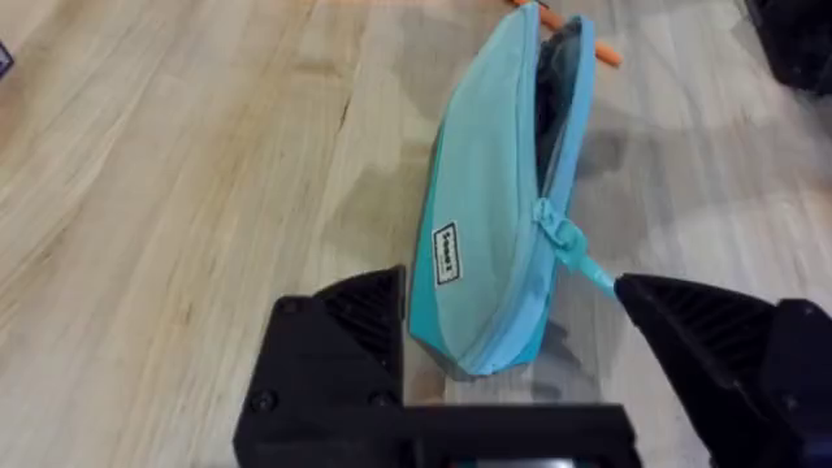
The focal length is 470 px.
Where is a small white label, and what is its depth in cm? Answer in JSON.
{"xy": [446, 247], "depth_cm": 25.6}
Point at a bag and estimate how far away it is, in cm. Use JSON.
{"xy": [495, 232], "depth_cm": 22.5}
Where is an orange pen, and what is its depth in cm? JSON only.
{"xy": [607, 56], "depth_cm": 41.7}
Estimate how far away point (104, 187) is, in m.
0.290
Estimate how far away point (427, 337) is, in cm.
26.3
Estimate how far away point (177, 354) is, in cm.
25.2
